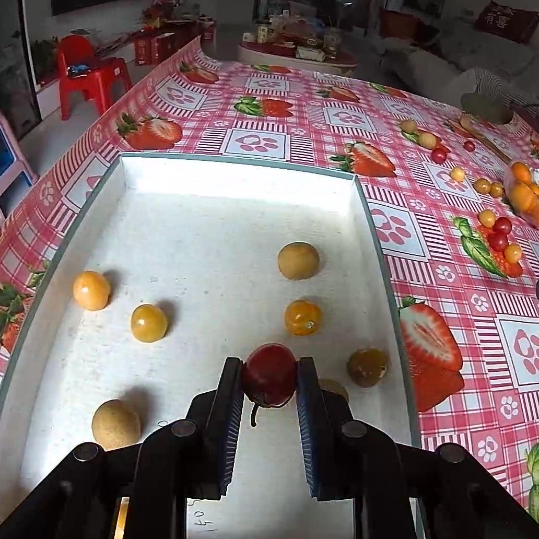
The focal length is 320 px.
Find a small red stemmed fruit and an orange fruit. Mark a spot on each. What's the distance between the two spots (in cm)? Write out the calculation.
Small red stemmed fruit: at (268, 378), depth ≈ 11.3 cm
Orange fruit: at (303, 317), depth ≈ 18.3 cm
Difference in the image plane ≈ 2.5 cm
Depth difference = 18.3 − 11.3 = 7.0 cm
Total distance = √(difference in the image plane² + depth difference²) = √(2.5² + 7.0²) = 7.4 cm
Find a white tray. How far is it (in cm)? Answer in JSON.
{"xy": [189, 235], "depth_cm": 23.6}
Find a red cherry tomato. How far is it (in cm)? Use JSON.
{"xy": [497, 239], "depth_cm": 27.2}
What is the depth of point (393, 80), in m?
2.381
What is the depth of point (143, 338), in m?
0.168
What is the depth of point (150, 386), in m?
0.162
